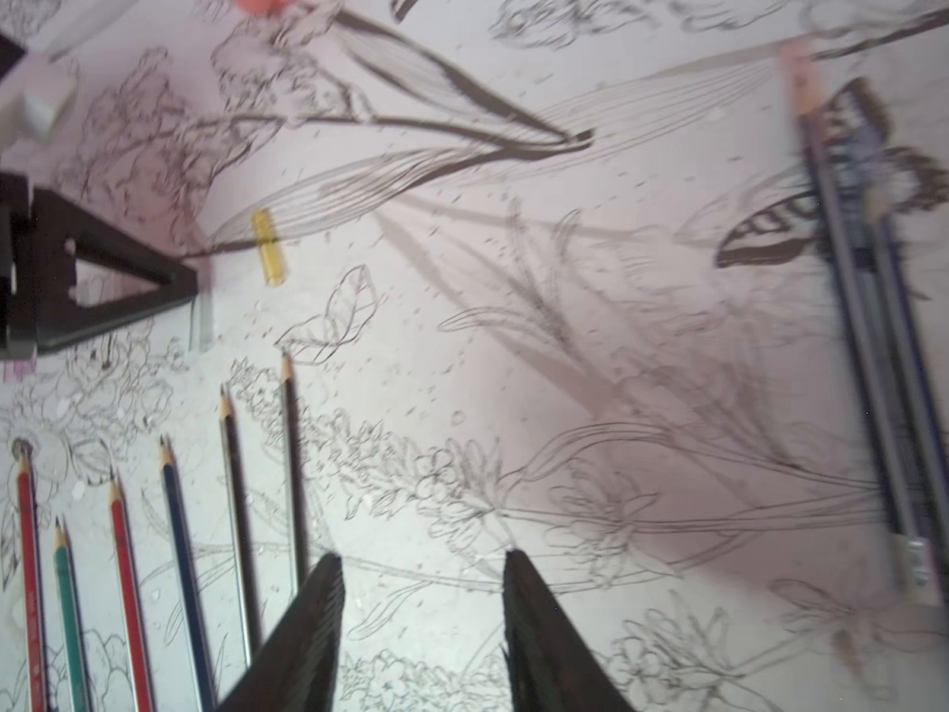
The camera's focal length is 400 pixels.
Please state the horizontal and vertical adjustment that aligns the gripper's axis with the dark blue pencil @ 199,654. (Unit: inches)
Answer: left 4.5 in, down 5.3 in
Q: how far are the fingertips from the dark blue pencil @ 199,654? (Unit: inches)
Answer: about 7.2 in
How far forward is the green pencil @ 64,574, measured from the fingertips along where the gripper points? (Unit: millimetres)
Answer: about 93 mm
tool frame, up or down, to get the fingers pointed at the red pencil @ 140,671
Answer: down
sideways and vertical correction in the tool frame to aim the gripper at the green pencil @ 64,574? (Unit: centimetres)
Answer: left 21.3 cm, down 13.0 cm
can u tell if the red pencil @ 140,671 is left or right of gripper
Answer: left
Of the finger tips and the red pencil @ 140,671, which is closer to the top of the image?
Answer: the finger tips
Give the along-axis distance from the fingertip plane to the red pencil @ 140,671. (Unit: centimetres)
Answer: about 5.5 cm
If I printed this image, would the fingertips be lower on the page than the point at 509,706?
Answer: no
